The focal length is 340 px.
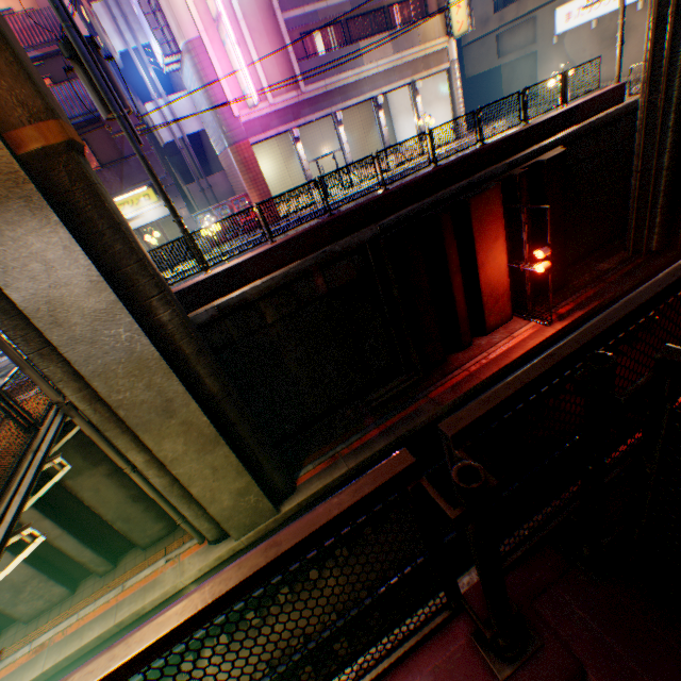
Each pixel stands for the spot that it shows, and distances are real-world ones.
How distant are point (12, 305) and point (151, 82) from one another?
23.7 metres

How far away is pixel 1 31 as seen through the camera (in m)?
5.52

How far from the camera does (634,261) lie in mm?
15914

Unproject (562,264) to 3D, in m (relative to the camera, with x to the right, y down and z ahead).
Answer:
(10.09, -3.46, 15.48)

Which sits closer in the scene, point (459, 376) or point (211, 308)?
point (211, 308)

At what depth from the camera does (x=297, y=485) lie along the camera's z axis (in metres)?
11.7

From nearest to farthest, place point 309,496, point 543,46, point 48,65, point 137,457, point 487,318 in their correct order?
1. point 137,457
2. point 309,496
3. point 487,318
4. point 48,65
5. point 543,46

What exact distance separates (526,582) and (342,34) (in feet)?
86.9

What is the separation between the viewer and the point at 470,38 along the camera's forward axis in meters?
30.2

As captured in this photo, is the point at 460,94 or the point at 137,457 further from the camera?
the point at 460,94

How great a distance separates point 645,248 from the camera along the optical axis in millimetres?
15789

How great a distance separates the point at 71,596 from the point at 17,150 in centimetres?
1307

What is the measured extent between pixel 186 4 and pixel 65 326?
57.6 ft

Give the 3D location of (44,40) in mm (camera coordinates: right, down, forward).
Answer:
(-13211, -13353, 15180)

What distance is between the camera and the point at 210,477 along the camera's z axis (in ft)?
31.2

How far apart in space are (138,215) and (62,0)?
10.9m

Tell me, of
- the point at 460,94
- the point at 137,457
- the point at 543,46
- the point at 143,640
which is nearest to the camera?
the point at 143,640

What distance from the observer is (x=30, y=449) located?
22.4 feet

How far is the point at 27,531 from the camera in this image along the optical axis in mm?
5688

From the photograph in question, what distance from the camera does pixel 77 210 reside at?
6.59 meters

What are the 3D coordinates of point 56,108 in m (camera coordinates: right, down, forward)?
(-5.29, -4.34, 6.36)

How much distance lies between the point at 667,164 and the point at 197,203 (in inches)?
978

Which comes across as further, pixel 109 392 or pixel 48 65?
pixel 48 65
